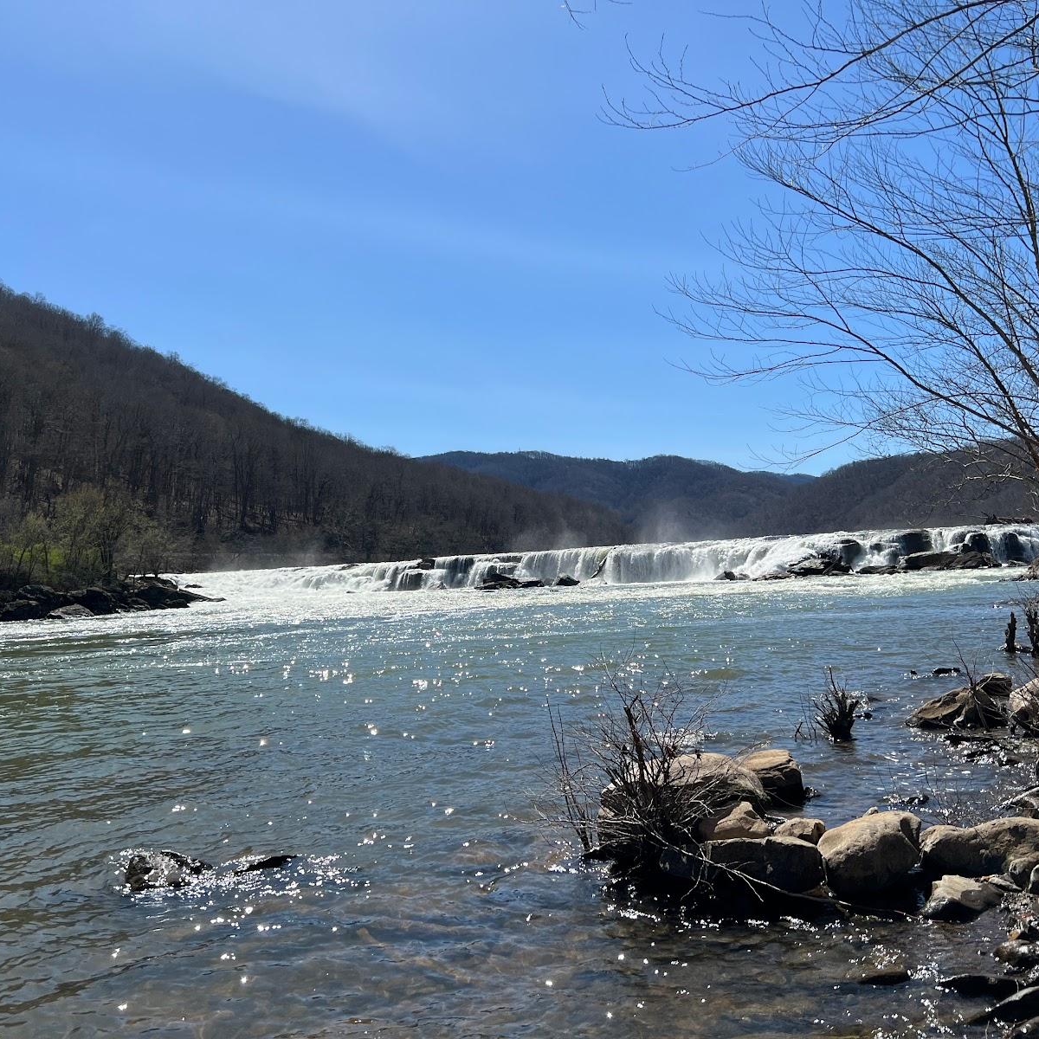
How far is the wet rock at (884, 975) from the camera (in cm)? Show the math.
Endpoints: (860, 976), (911, 976)
True span: about 23.4 cm
Span in pixels = 911 - 860 = 51 px
Focal length: about 900 px
Depth = focal length * true span / span in pixels = 900 * 23.4 / 51 = 412.9 cm
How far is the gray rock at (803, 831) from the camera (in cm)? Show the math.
Endpoints: (779, 823), (824, 833)
True span: about 28.4 cm
Span in pixels = sqrt((824 - 779)^2 + (833 - 823)^2) = 46 px
Depth = focal length * true span / span in pixels = 900 * 28.4 / 46 = 555.7 cm
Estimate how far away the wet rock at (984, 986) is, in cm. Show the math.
Endpoints: (939, 981), (1019, 988)
True span: about 34.9 cm
Span in pixels = sqrt((1019 - 939)^2 + (988 - 981)^2) = 80 px
Depth = focal length * true span / span in pixels = 900 * 34.9 / 80 = 392.6 cm
